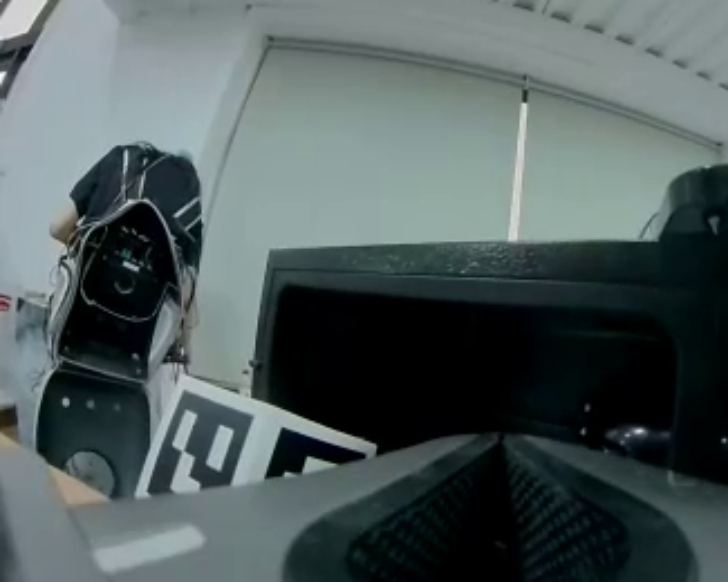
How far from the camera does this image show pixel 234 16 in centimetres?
189.6

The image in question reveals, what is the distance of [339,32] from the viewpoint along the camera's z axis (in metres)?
1.90

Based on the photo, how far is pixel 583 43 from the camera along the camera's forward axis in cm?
145.9

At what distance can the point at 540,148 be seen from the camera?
173.3 cm

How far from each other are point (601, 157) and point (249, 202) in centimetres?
214.7

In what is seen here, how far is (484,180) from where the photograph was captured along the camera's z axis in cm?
178.1

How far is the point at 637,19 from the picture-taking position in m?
1.18

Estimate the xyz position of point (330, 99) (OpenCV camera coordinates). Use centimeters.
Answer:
(-26.4, -112.9, 195.9)

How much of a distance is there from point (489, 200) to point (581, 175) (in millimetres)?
631

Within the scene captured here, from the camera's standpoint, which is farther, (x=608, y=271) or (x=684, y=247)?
(x=608, y=271)

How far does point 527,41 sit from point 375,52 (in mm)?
955

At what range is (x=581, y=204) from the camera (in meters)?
1.68

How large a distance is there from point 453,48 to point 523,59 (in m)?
0.44

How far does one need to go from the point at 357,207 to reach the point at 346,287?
167.8cm

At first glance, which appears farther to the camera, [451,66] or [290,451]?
[451,66]

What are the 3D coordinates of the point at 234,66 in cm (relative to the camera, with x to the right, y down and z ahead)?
(-85.5, -127.0, 186.7)

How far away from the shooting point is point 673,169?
1.56 meters

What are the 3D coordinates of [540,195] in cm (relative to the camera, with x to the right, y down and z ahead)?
(99.0, -56.2, 172.2)

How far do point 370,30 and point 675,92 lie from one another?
2.04 meters

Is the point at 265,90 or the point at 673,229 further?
the point at 265,90

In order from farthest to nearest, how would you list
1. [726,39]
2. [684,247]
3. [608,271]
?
[726,39] > [608,271] > [684,247]

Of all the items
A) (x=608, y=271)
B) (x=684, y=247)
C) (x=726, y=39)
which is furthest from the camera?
(x=726, y=39)

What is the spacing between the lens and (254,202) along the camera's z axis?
6.478 ft
